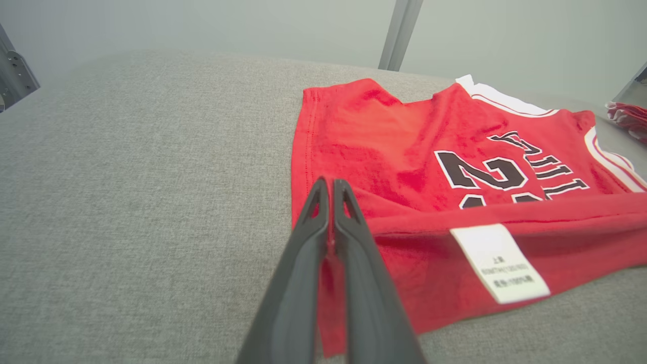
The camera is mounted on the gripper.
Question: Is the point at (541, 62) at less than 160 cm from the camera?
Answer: yep

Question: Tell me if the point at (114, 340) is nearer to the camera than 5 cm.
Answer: nope

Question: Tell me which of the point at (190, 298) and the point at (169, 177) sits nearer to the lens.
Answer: point at (190, 298)

